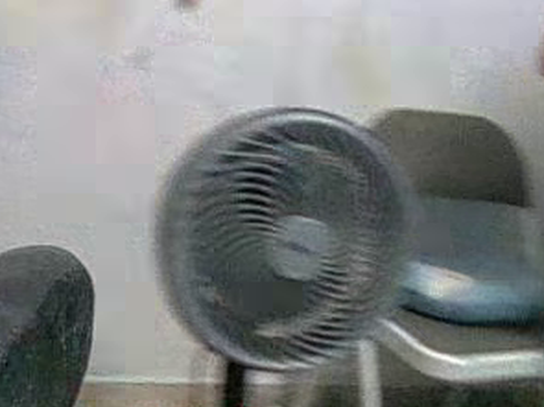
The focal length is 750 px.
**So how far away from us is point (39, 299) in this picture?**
I'd estimate 8.0 centimetres.

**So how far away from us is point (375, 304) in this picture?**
I'd estimate 73.0 centimetres.

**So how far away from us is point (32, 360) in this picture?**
I'd estimate 7.5 centimetres.

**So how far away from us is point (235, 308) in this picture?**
I'd estimate 69.5 centimetres.

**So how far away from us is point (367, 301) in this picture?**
I'd estimate 72.7 centimetres.

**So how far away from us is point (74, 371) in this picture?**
I'd estimate 9.4 centimetres.

